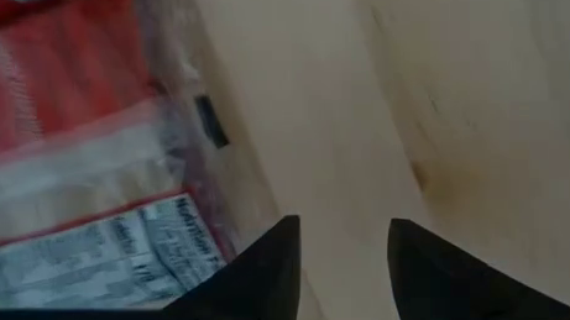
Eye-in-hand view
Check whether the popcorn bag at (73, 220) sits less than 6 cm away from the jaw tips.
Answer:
No.
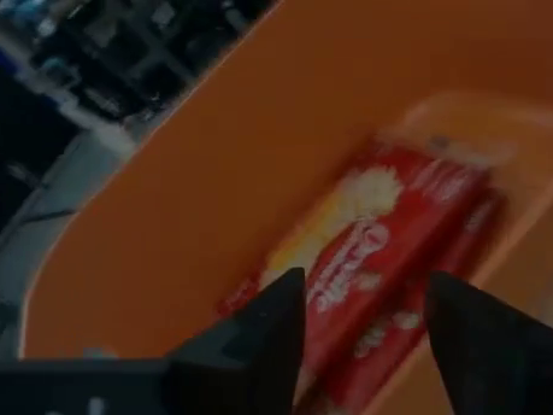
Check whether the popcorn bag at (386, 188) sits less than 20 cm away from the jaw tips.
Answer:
Yes.
